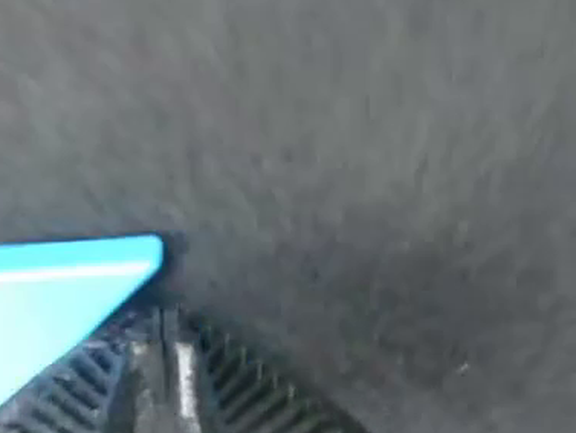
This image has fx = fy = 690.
Question: how far the surface at <433, 195> from the surface at <179, 176>
A rough figure will do.
Answer: My estimate is 42 mm.

Question: Estimate the camera's range to the surface at <77, 364>. A rough figure will do.
Answer: 104 mm or so.

Question: Distance of the surface at <77, 364> relative to the surface at <199, 204>? A rough figure will do.
Answer: About 32 mm apart.

